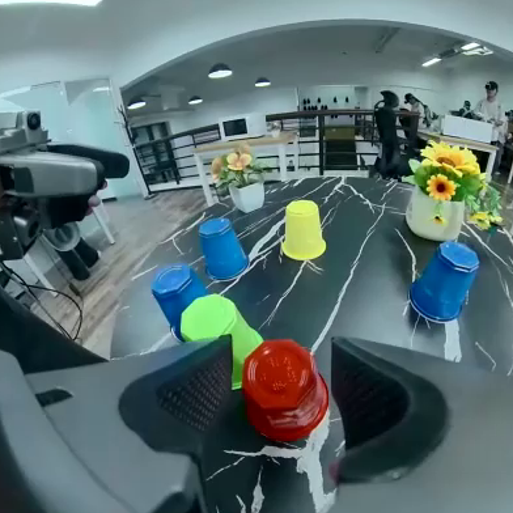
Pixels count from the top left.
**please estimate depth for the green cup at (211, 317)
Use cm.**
15.0 centimeters

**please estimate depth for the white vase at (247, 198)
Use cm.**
46.1 centimeters

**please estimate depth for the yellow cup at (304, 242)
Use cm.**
30.6 centimeters

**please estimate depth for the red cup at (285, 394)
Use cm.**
9.9 centimeters

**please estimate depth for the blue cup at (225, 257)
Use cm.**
28.5 centimeters

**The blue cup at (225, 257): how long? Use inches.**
3.6 inches

